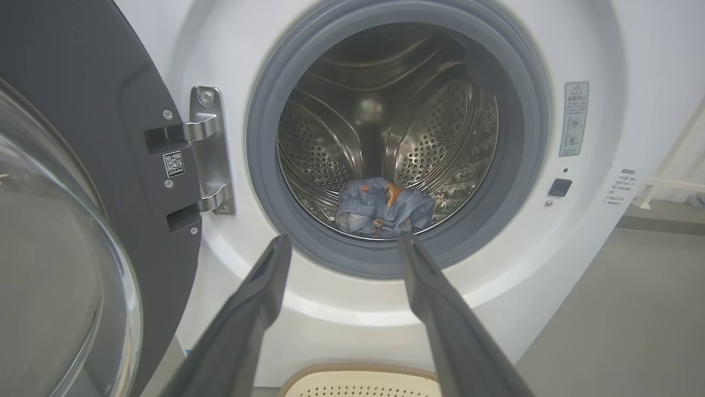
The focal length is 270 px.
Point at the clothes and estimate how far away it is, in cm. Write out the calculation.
Location: (385, 207)
Endpoints: (339, 201), (432, 216)
Size in the image = sqrt((432 - 339)**2 + (216 - 201)**2) = 94 px
Real size ~ 15.5 cm
Distance = focal length * real size / size in the image = 270 * 15.5 / 94 = 44.5 cm
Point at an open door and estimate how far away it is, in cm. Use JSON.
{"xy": [82, 166], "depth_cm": 15.6}
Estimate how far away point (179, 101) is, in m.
0.234
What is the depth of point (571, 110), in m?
0.267
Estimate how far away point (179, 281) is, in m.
0.253
